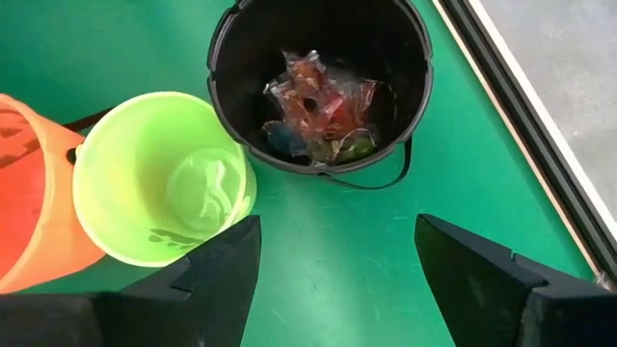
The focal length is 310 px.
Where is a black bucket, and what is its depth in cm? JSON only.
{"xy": [367, 33], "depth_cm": 30.7}
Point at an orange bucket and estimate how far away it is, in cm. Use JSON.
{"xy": [48, 250], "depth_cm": 24.6}
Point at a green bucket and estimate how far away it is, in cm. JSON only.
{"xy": [166, 183], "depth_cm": 36.7}
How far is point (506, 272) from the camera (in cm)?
6.6
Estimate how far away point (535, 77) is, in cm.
125.4
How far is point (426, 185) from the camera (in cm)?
35.9
